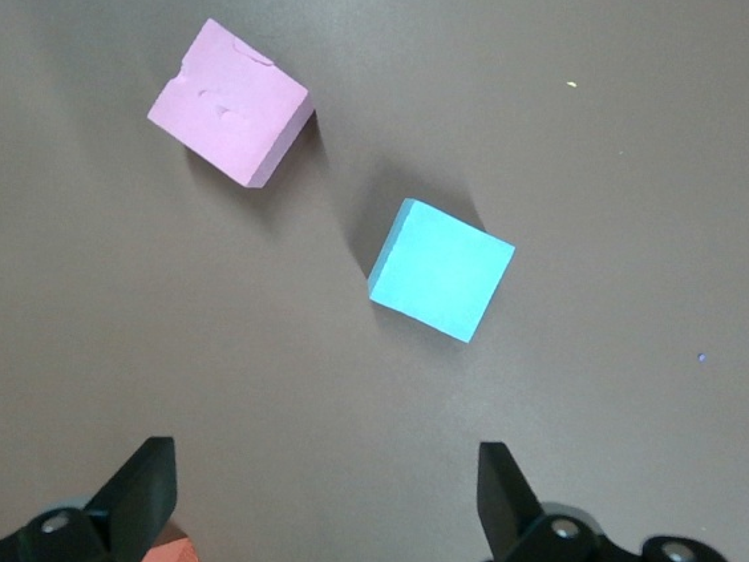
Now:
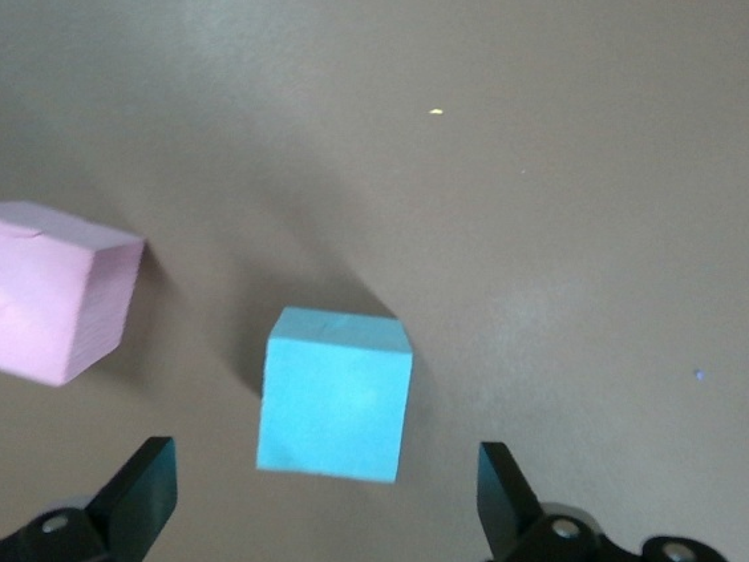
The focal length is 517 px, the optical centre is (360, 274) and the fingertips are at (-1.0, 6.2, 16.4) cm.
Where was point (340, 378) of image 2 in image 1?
[455, 249]
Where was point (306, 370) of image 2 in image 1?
[431, 233]
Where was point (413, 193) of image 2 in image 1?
[533, 141]
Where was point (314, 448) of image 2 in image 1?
[417, 297]
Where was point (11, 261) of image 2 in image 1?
[244, 77]
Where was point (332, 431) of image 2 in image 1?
[435, 288]
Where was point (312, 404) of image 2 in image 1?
[428, 262]
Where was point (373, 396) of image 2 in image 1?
[475, 272]
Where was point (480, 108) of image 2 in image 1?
[605, 92]
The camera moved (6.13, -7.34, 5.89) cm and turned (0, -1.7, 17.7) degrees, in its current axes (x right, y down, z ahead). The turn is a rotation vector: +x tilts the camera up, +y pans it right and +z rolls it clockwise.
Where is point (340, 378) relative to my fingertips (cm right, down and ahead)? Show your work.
Match in image 1: (455, 249)
Lens distortion: small
Corrected for the turn = (455, 249) rotated by (0, 1.7, -17.7) degrees = (459, 219)
Disparity in y = 219 - 378 = -159 px
Pixels from centre = 219 - 274 = -55 px
Depth = (focal length * move down - pixels from centre * move ahead) / disparity = (517 * (-7.34) - (-55) * 5.89) / (-159) = (-3794.78 - (-323.95)) / (-159) = -3470.83 / (-159) = 21.8 cm
Right of the camera = (x - centre x) * depth / focal length = (340 - 360) * 21.8 / 517 = -0.8 cm
Down from the camera = (y - centre y) * depth / focal length = (378 - 274) * 21.8 / 517 = 4.4 cm
From the fingertips = (right, down, depth) - fingertips = (-0.8, 4.4, 21.8) - (-1.0, 6.2, 16.4) = (0.2, -1.8, 5.4) cm
Would the fingertips close on that exact spot? no
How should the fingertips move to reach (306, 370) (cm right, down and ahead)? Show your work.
Match in image 1: (431, 233)
Lens distortion: small
Corrected for the turn = (431, 233) rotated by (0, 1.7, -17.7) degrees = (431, 211)
Disparity in y = 211 - 370 = -159 px
Pixels from centre = 211 - 274 = -63 px
Depth = (focal length * move down - pixels from centre * move ahead) / disparity = (517 * (-7.34) - (-63) * 5.89) / (-159) = (-3794.78 - (-371.07)) / (-159) = -3423.71 / (-159) = 21.5 cm
Right of the camera = (x - centre x) * depth / focal length = (306 - 360) * 21.5 / 517 = -2.2 cm
Down from the camera = (y - centre y) * depth / focal length = (370 - 274) * 21.5 / 517 = 4.0 cm
From the fingertips = (right, down, depth) - fingertips = (-2.2, 4.0, 21.5) - (-1.0, 6.2, 16.4) = (-1.2, -2.2, 5.1) cm
Would the fingertips close on that exact spot? no
